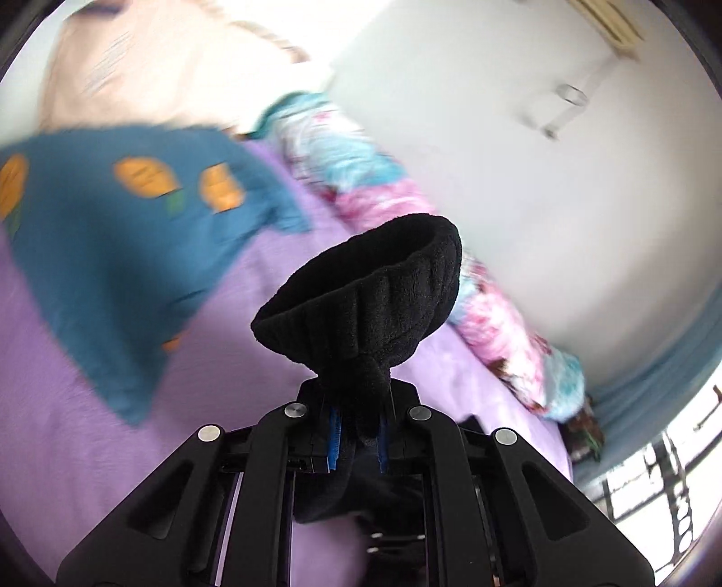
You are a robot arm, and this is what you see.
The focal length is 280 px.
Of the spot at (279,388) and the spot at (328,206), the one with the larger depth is the spot at (328,206).
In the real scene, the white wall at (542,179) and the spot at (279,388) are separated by 133 cm, point to point.
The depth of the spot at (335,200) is 87 cm.
